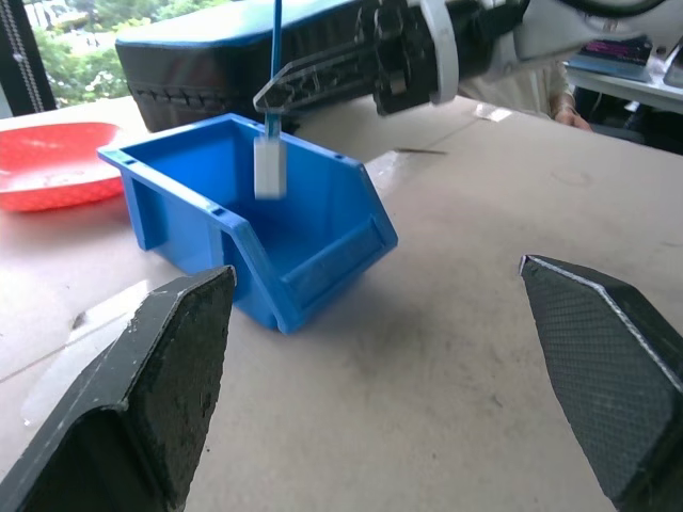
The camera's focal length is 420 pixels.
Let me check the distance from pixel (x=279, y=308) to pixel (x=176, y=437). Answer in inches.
The distance is about 5.7 inches.
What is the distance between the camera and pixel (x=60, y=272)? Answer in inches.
Close to 11.1 inches.
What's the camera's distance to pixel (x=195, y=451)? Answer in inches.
I'd say 3.0 inches.
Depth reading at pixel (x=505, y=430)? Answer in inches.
Roughly 7.8 inches from the viewpoint.
